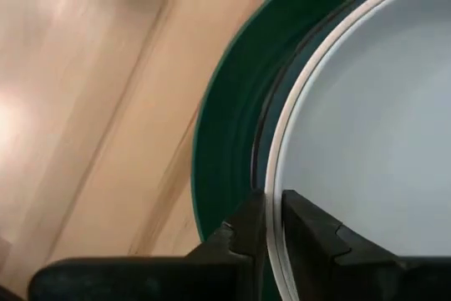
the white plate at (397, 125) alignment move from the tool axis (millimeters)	right 61 / up 24
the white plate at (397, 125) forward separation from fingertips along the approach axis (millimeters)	29
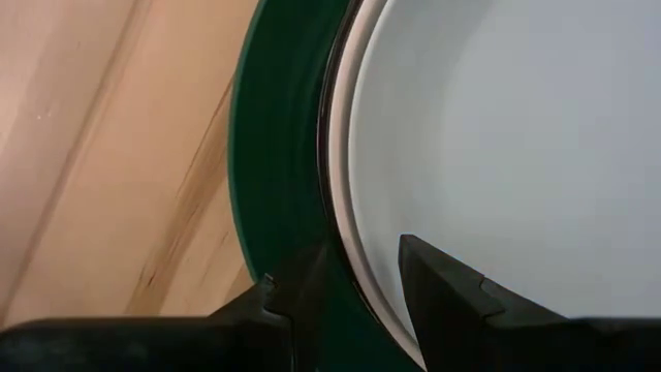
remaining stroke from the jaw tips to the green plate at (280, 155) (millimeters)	28
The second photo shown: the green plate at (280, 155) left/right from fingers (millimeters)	left 30
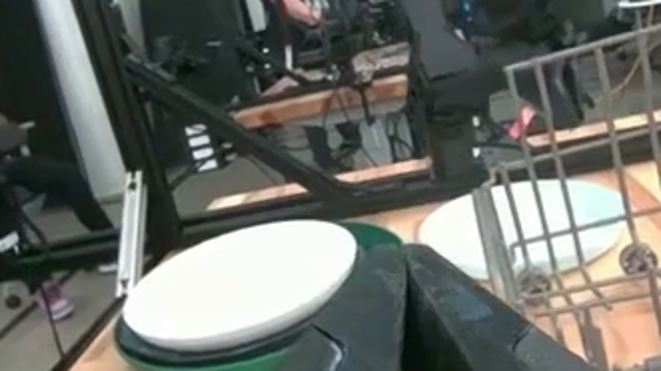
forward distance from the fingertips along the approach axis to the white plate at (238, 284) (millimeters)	358
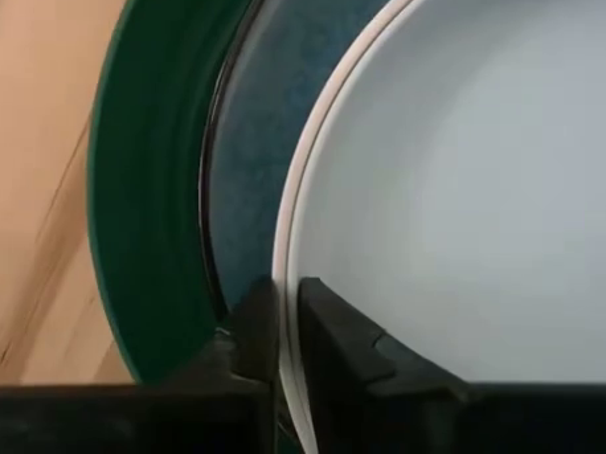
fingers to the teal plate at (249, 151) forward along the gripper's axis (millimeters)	38
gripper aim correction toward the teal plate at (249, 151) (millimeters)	left 10 / up 29
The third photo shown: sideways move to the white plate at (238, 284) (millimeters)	left 107
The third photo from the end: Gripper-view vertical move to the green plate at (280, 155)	up
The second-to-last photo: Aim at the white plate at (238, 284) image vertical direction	down
